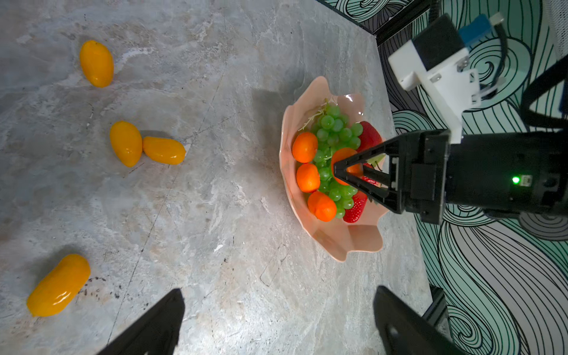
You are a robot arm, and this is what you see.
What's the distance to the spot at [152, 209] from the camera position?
20.1 cm
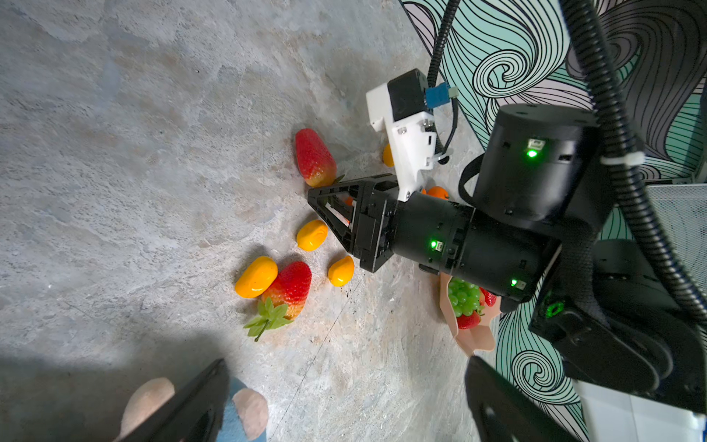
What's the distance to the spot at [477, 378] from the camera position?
8.6 cm
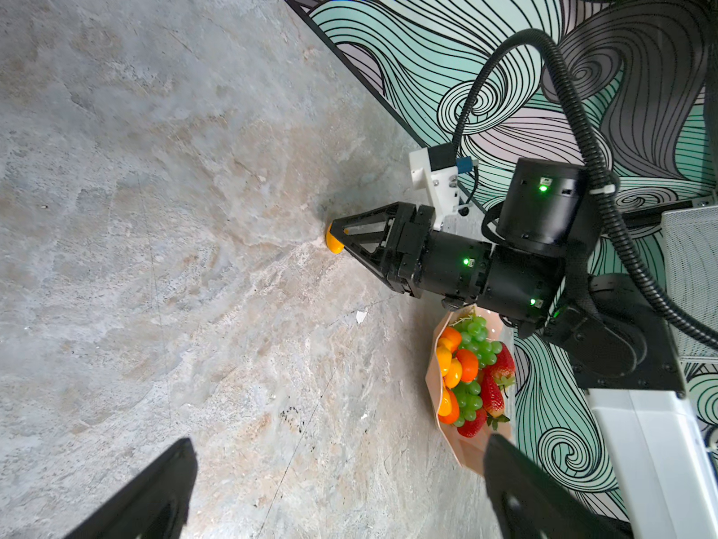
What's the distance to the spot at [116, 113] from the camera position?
21.6 cm
